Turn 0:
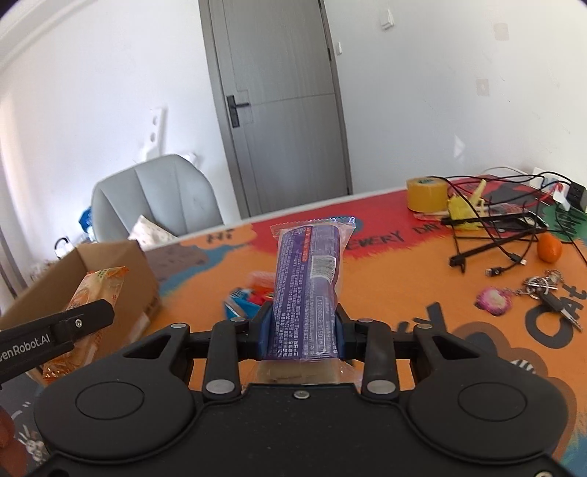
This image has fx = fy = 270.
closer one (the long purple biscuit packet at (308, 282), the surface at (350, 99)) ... The long purple biscuit packet at (308, 282)
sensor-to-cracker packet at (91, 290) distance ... 145 mm
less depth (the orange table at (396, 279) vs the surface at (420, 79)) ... The orange table at (396, 279)
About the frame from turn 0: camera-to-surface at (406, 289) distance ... 290 mm
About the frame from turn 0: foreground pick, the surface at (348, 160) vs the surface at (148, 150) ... The surface at (148, 150)
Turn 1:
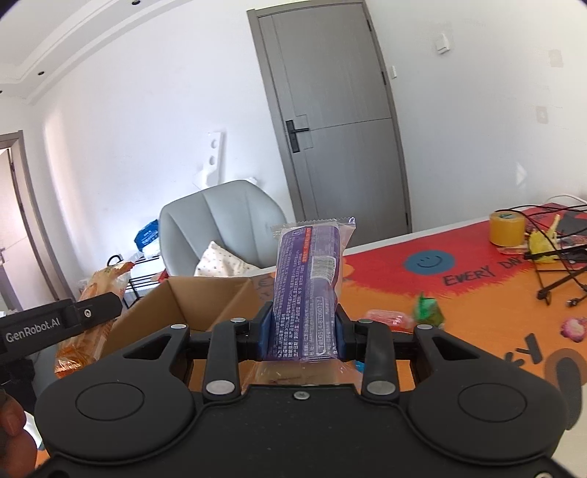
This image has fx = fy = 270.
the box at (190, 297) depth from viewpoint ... 366 mm
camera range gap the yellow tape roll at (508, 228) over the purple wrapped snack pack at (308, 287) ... 267 mm
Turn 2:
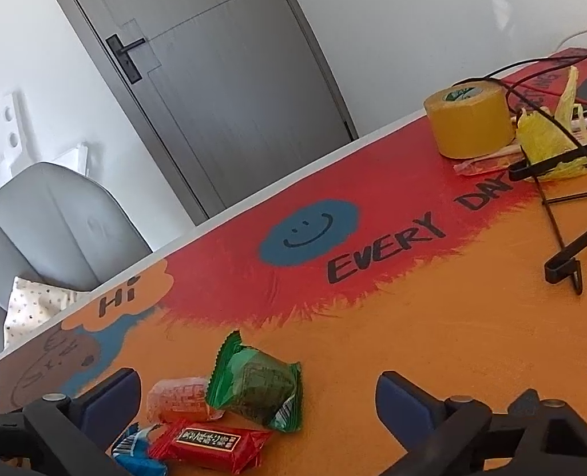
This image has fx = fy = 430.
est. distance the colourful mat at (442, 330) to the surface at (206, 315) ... 186 mm
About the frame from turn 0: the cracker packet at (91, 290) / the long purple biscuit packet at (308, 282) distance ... 149 mm
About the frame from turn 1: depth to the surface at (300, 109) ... 1709 mm
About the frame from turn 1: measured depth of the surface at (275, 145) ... 1787 mm
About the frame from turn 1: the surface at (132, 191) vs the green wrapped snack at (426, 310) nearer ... The green wrapped snack at (426, 310)
